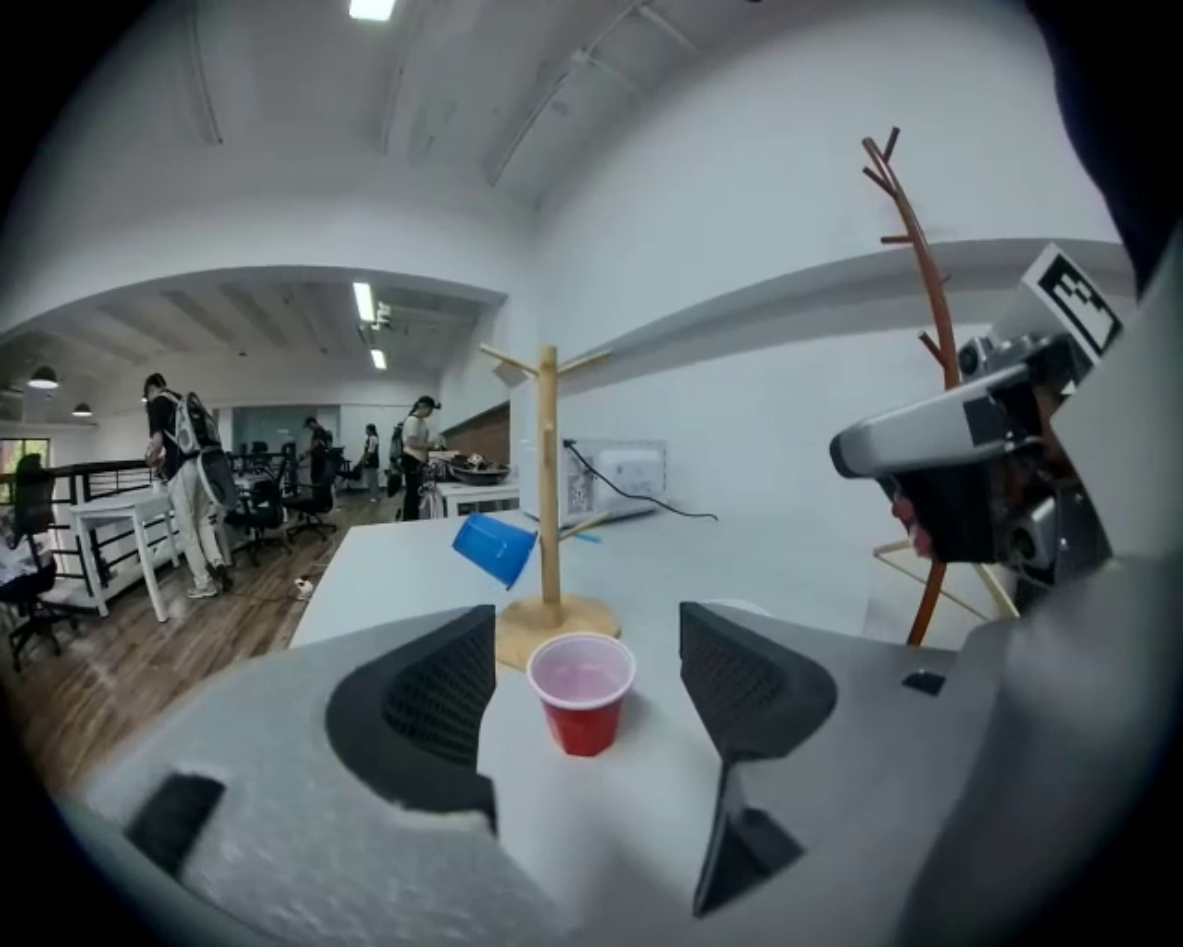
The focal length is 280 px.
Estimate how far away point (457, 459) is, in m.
1.673
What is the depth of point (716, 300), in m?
0.806
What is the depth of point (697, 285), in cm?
83.7
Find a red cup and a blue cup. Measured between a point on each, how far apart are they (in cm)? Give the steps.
Red cup: at (581, 676), depth ≈ 19.3 cm
Blue cup: at (490, 544), depth ≈ 26.7 cm
Offset across the image ≈ 12.9 cm
Depth offset = 26.7 - 19.3 = 7.4 cm
Straight-line distance = sqrt(offset across the image^2 + depth offset^2) = sqrt(12.9^2 + 7.4^2) = 14.9 cm
